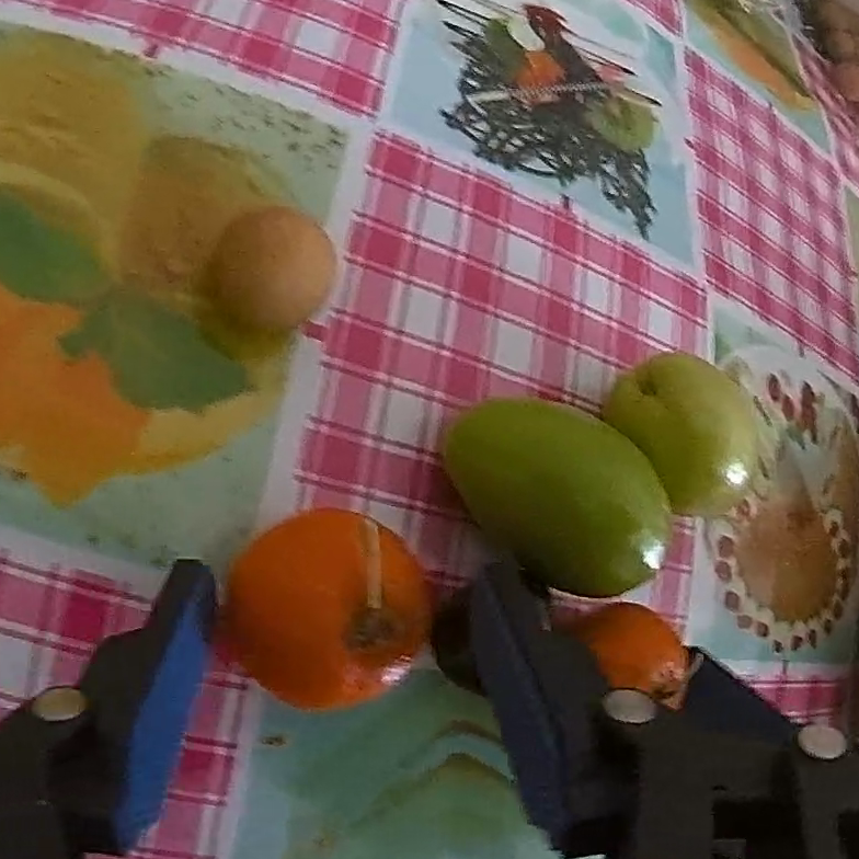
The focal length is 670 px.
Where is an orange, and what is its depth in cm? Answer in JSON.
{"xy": [304, 629], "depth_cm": 10.4}
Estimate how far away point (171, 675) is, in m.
0.089
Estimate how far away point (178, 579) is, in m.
0.111
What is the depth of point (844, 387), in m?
0.227
